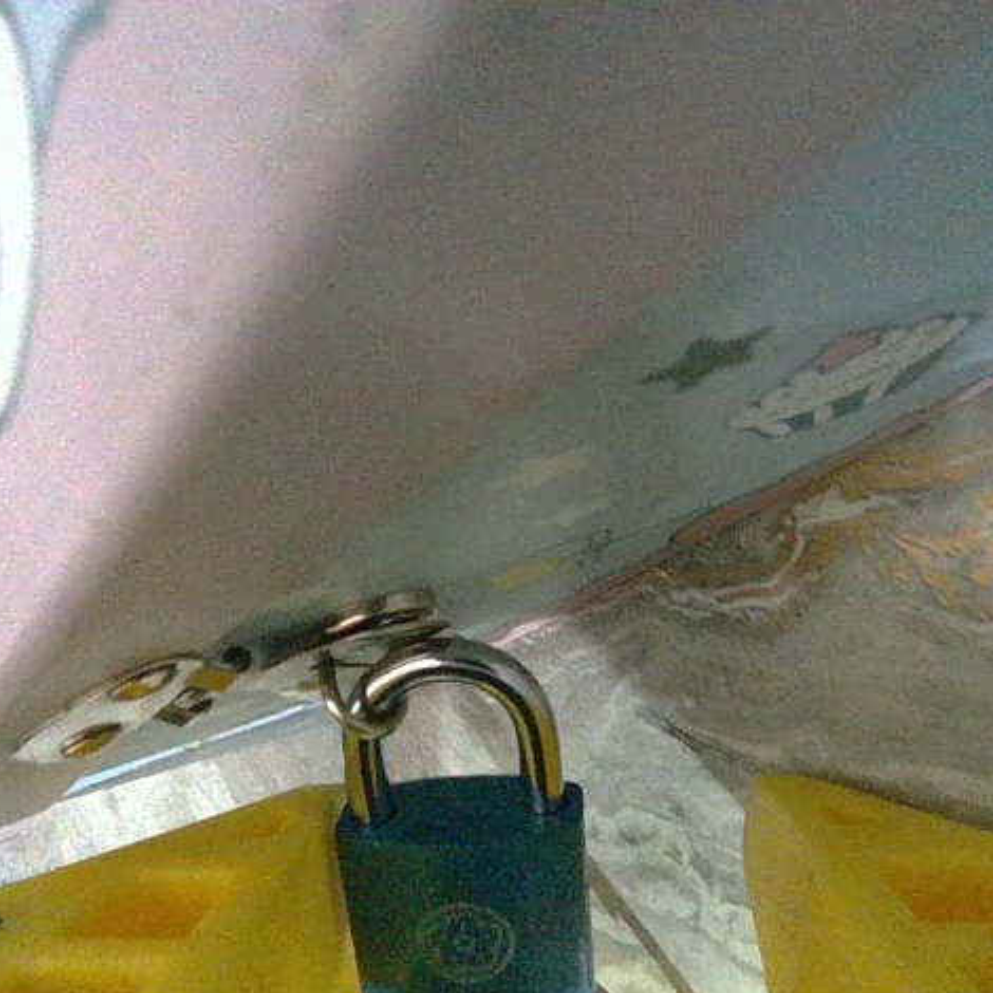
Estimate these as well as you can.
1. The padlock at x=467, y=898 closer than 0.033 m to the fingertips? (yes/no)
yes
